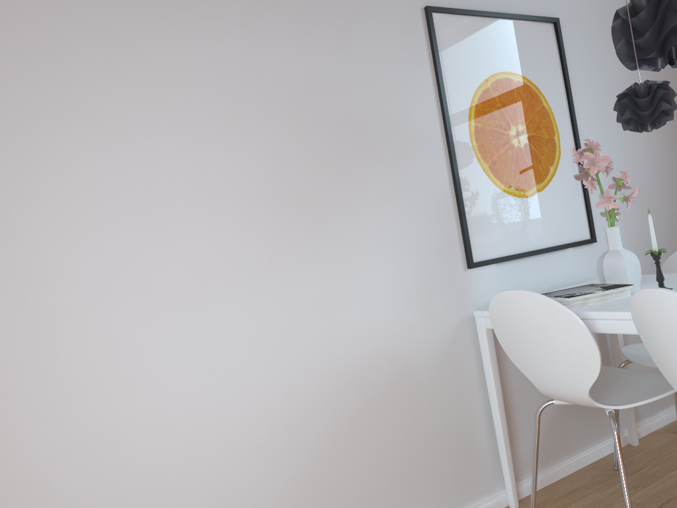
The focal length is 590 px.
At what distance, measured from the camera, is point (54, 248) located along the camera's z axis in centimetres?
159

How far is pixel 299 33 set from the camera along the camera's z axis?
203 centimetres

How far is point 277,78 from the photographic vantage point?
6.47ft

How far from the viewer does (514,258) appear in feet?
7.96

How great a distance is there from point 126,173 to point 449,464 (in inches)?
60.7

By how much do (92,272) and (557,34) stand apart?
2.29 meters

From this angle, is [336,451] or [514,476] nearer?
[336,451]

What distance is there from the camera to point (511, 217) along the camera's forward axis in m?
2.45

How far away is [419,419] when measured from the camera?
214 centimetres

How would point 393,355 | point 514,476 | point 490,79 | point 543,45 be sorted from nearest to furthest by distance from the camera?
point 393,355 → point 514,476 → point 490,79 → point 543,45

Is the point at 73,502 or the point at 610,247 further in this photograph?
the point at 610,247

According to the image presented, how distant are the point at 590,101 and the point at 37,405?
264 cm

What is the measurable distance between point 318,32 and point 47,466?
5.25 ft

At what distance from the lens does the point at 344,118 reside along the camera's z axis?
6.87 ft

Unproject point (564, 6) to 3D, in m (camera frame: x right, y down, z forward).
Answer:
(1.15, -1.14, 2.77)

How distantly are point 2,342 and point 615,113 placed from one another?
9.20ft

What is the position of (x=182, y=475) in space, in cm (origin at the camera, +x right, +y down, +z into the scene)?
(-40, 66, 170)

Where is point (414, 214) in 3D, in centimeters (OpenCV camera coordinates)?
(35, -12, 221)

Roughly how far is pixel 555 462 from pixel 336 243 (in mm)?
1375

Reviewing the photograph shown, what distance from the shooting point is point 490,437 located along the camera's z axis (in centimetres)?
230

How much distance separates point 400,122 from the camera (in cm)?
222

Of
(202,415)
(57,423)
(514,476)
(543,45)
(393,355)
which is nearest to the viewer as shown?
(57,423)

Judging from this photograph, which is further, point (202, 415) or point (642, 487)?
point (642, 487)
